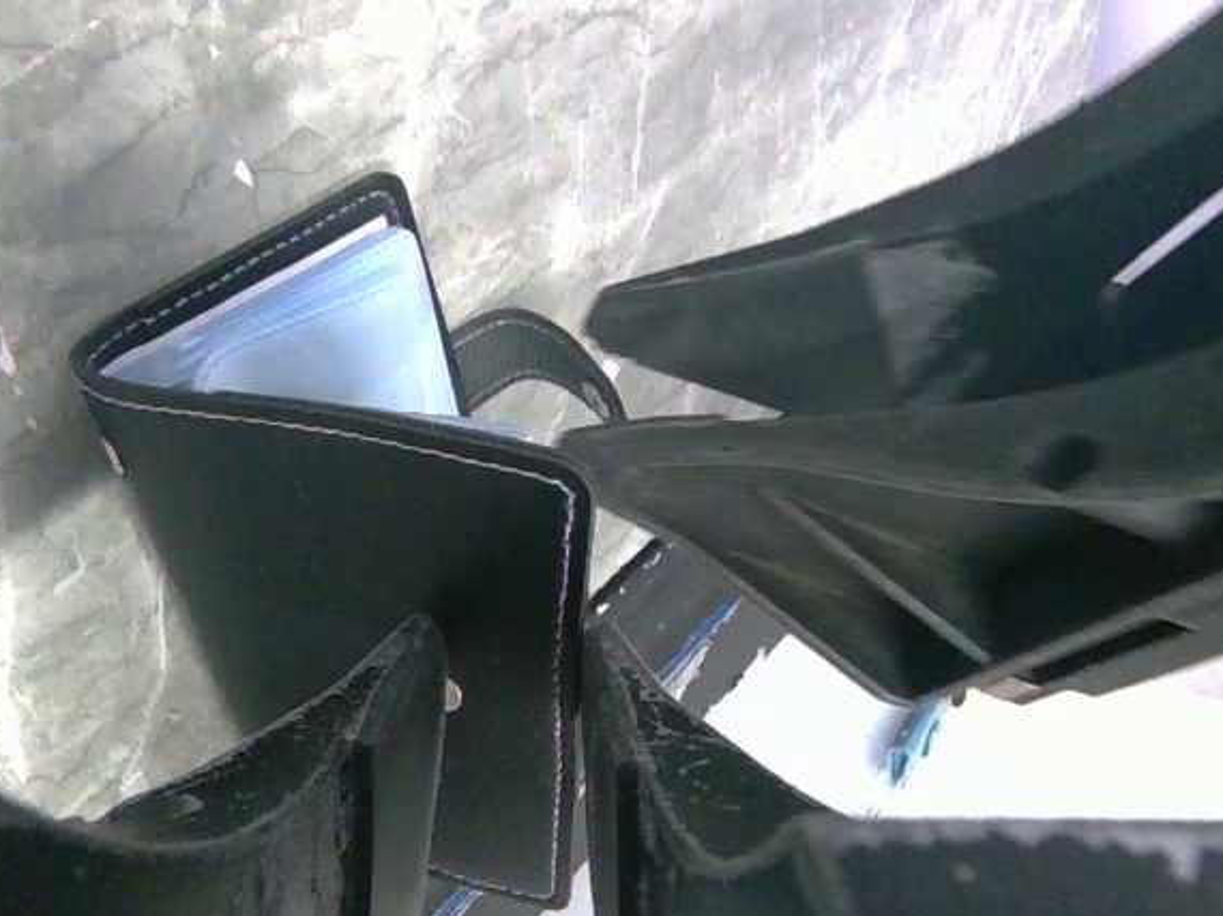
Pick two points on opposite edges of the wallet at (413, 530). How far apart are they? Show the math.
Real size ≈ 11.9 cm
Endpoints: (260, 237), (570, 830)
Size in the image = √((570 - 260)² + (830 - 237)²) = 669 px
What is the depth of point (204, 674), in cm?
19.1
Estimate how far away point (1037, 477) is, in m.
0.12
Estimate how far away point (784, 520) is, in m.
0.15
